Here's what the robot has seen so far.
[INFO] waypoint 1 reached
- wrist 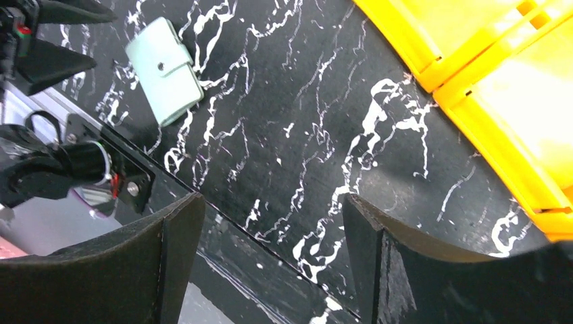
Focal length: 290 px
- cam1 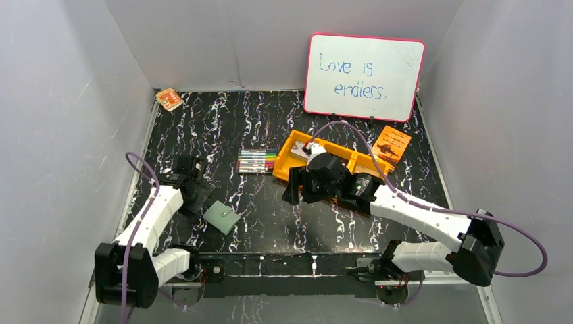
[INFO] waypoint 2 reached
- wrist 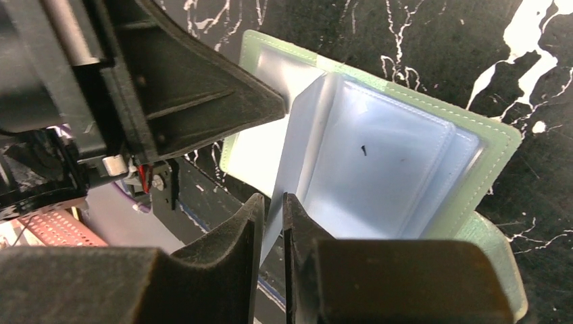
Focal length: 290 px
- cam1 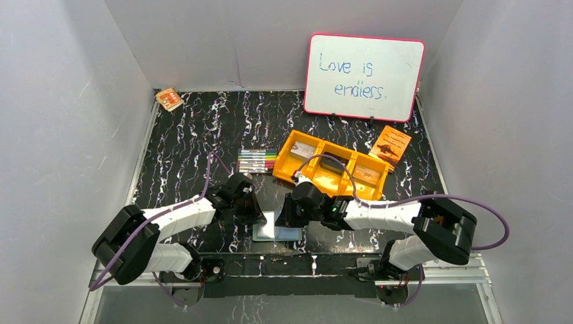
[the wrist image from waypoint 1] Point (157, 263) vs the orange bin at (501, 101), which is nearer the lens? point (157, 263)
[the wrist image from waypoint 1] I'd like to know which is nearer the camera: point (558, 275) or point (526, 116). point (558, 275)
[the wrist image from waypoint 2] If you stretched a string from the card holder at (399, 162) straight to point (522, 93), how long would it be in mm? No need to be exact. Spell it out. fifty-five millimetres
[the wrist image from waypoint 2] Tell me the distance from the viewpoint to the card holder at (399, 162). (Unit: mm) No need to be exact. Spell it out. one hundred forty-three millimetres
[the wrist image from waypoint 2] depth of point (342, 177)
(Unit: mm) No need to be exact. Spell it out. one hundred sixty-seven millimetres
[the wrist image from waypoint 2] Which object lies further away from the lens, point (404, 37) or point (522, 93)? point (404, 37)
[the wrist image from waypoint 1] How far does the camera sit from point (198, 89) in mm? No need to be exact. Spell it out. three hundred twenty-seven millimetres
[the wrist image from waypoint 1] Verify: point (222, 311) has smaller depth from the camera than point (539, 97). no
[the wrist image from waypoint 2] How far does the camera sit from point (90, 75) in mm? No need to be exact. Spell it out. one hundred nineteen millimetres
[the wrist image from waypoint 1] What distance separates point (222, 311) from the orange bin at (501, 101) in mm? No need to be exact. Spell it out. three hundred seventy-nine millimetres
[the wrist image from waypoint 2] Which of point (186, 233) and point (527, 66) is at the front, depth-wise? point (527, 66)
